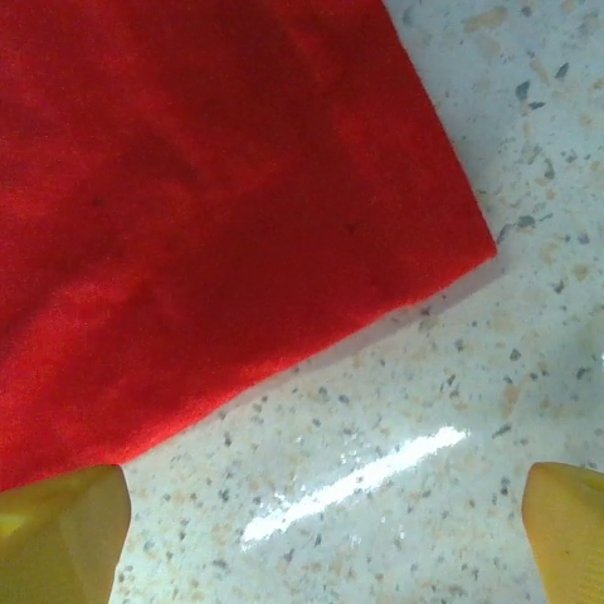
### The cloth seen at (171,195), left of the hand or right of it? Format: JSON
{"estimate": "left"}

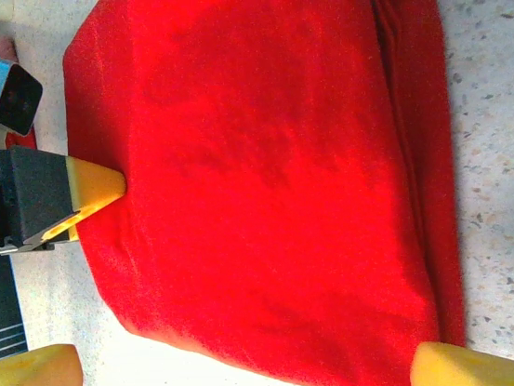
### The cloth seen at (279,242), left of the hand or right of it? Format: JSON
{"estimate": "right"}

